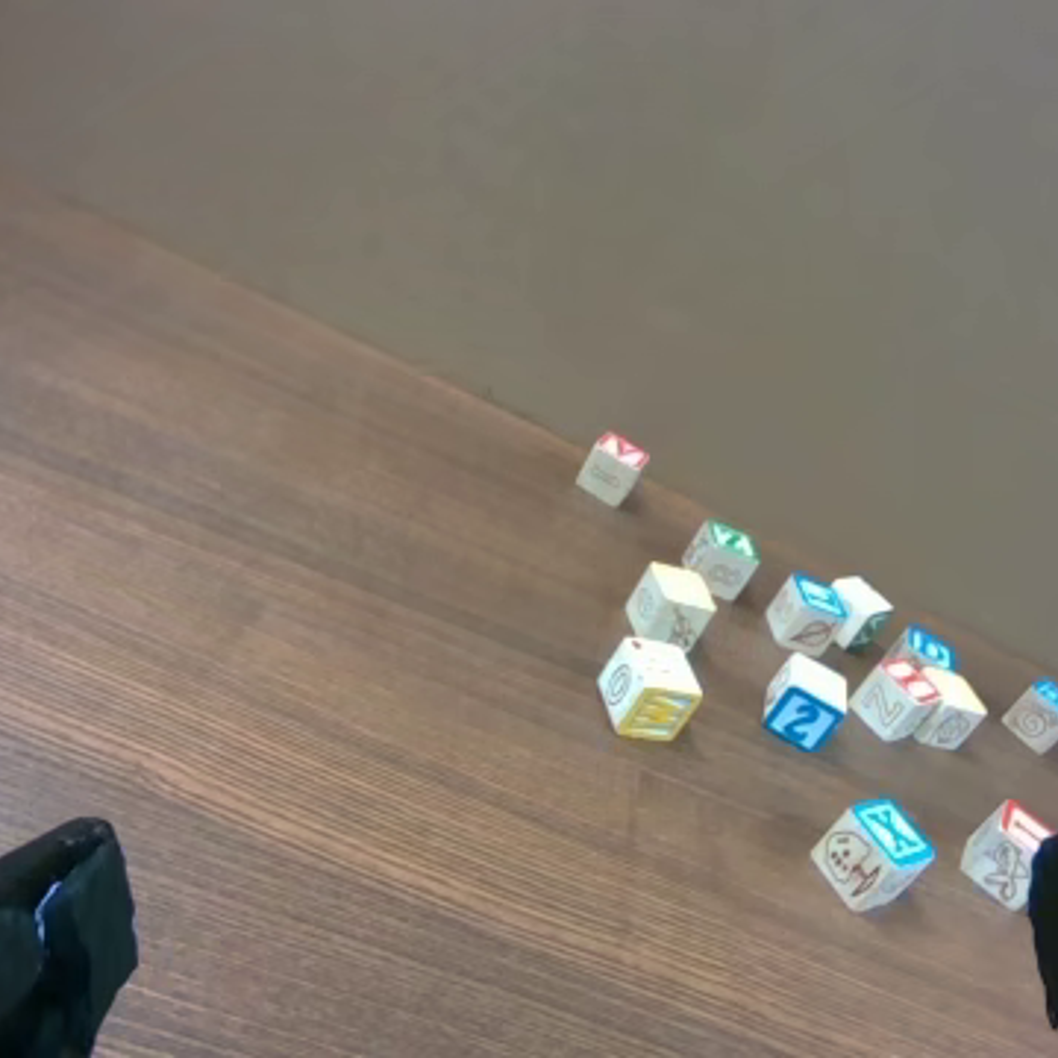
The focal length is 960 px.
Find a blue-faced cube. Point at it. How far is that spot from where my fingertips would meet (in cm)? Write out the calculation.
Where the fingertips would meet: pixel (588, 868), depth: about 9.5 cm
Blue-faced cube: pixel (874, 850), depth: about 37.3 cm
Forward = object depth - fingertip depth = 37.3 - 9.5 = 27.8 cm
Right of the fingertips: about 10.9 cm
Down from the fingertips: about 9.2 cm
Distance = sqrt(forward^2 + right^2 + down^2) = sqrt(27.8^2 + 10.9^2 + 9.2^2) = 31.2 cm
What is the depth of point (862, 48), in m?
0.51
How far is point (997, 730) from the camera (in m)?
0.57
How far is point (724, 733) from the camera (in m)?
0.44
